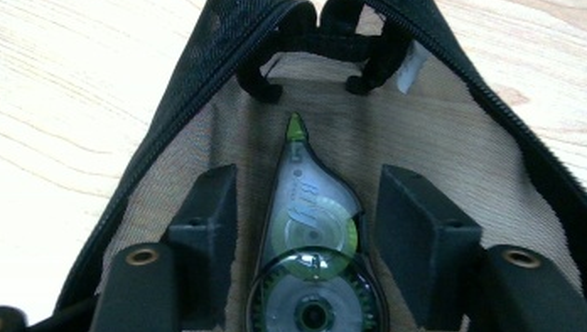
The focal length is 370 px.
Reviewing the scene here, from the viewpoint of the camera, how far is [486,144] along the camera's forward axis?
0.532 ft

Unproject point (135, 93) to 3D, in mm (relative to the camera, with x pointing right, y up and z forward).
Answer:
(-73, 33, 165)

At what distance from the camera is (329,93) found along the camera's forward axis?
16.8cm

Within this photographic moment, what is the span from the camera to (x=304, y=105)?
0.165m

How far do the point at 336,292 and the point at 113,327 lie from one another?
0.067 m

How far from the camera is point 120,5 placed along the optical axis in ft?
0.597

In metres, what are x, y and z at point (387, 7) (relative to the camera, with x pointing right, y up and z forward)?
(0.021, 0.036, 0.086)

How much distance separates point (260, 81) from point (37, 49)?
11.3cm

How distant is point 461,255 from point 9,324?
0.258 feet

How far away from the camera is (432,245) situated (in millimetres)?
73

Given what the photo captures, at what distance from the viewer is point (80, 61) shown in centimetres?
17.0

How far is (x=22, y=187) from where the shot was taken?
149mm

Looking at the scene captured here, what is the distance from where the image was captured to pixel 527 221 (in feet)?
0.496

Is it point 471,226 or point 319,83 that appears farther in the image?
point 319,83

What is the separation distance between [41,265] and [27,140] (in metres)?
0.057

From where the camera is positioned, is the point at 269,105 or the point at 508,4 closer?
the point at 269,105

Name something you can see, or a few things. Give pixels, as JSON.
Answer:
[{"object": "open black mesh pouch", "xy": [167, 145]}, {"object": "clear correction tape dispenser", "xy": [311, 262]}]

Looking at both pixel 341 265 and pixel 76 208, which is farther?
pixel 76 208
